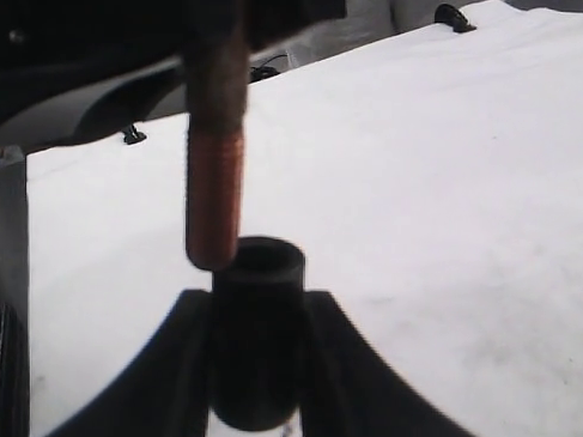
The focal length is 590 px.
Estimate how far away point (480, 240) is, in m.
0.374
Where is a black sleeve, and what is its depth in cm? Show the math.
Position in the image: (255, 334)
Endpoints: (257, 236), (257, 431)
Apparent size = 431 - 236 = 195 px
Physical size ≈ 3.6 cm
Distance from the camera = focal length * physical size / apparent size = 590 * 3.6 / 195 = 10.9 cm
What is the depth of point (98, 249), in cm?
46.0
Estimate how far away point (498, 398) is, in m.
0.278
